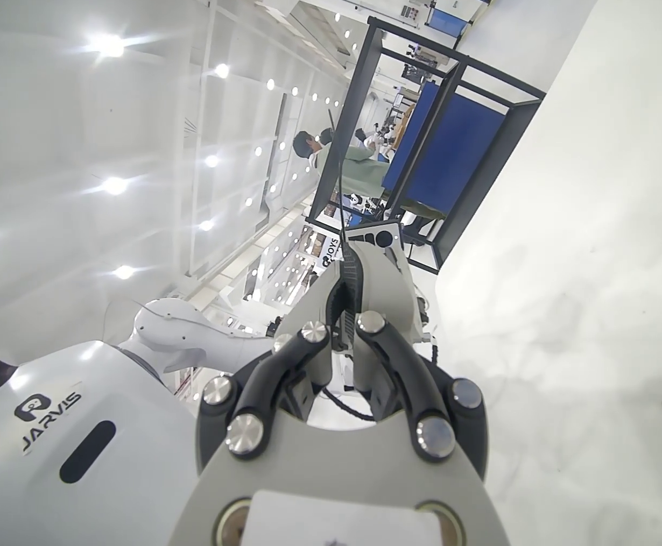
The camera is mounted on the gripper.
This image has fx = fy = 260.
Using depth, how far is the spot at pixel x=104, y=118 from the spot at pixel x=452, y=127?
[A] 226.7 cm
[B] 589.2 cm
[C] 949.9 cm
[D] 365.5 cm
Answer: [D] 365.5 cm
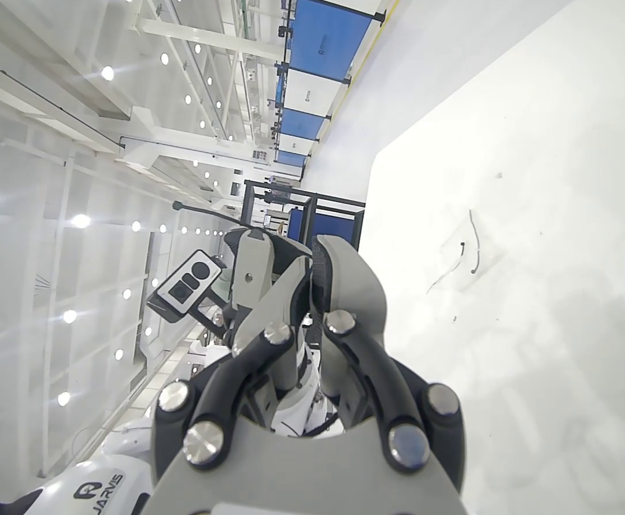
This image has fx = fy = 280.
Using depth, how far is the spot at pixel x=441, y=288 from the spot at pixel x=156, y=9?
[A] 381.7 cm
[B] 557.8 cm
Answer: [B] 557.8 cm
